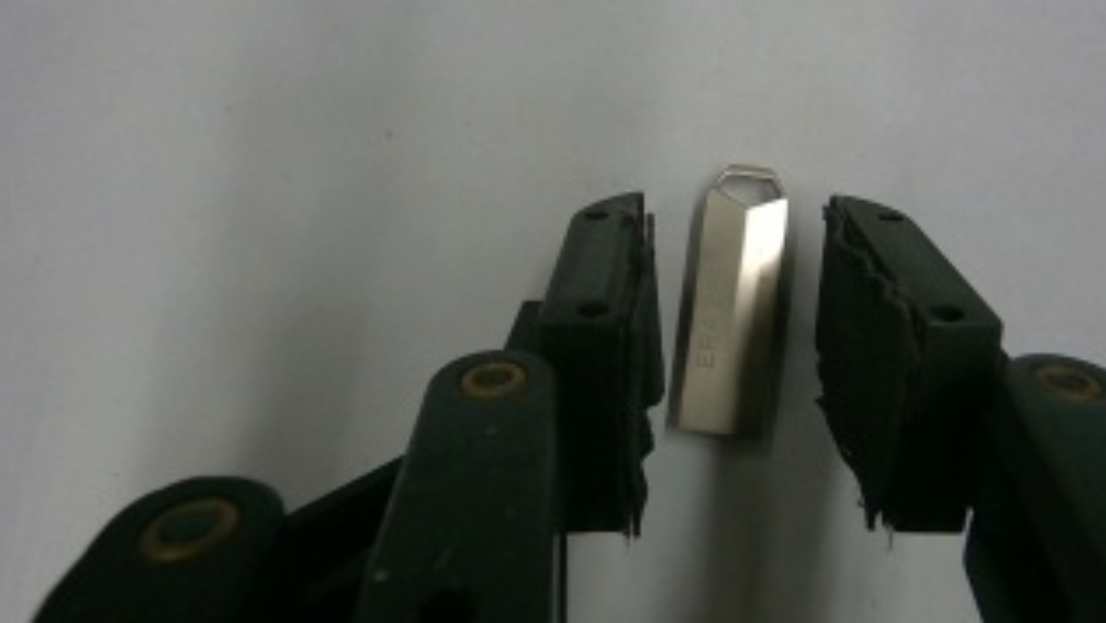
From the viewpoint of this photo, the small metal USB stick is four inches away.
